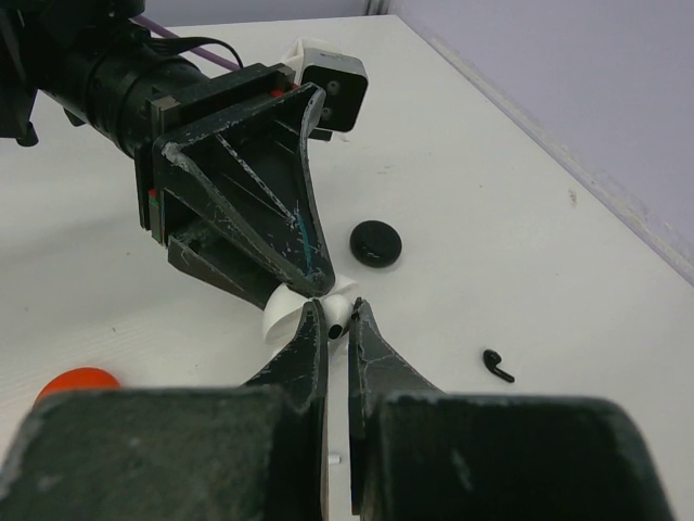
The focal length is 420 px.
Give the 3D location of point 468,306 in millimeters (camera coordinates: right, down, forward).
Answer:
(111, 41, 385)

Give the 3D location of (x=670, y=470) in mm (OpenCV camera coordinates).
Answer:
(255, 164, 331)

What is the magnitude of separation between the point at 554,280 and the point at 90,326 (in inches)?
16.39

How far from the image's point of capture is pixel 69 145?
39.8 cm

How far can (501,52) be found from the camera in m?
0.585

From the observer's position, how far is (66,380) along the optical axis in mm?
263

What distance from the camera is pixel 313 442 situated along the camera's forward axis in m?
0.049

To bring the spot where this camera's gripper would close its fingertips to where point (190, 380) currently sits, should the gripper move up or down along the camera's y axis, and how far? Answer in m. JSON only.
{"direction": "down", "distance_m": 0.066}

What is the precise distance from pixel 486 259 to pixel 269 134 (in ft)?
0.953

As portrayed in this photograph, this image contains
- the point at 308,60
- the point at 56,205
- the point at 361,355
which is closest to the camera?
the point at 361,355

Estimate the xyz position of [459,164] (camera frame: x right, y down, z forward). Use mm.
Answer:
(135, -117, 508)

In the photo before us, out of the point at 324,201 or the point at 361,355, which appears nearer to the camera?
the point at 361,355

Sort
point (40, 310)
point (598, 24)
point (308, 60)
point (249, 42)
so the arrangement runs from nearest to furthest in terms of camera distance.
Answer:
1. point (308, 60)
2. point (40, 310)
3. point (598, 24)
4. point (249, 42)

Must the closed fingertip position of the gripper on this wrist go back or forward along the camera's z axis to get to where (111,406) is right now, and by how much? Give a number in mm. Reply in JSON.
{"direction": "back", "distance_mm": 116}

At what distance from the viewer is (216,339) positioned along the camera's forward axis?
1.040 ft

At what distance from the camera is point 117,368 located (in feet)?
0.951

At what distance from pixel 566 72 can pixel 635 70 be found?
0.080 m

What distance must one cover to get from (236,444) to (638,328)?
0.485 metres

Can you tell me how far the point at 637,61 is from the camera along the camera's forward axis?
45.1 centimetres

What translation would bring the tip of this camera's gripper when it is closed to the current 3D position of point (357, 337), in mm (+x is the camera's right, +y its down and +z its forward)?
(4, 2, -42)

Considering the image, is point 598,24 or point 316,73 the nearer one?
point 316,73

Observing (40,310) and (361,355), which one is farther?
(40,310)

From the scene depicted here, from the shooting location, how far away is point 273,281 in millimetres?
185

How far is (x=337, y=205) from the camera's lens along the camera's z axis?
0.424m

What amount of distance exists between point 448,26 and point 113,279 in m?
0.599

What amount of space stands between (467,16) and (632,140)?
11.69 inches

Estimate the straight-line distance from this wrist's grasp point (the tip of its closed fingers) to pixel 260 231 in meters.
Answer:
0.046
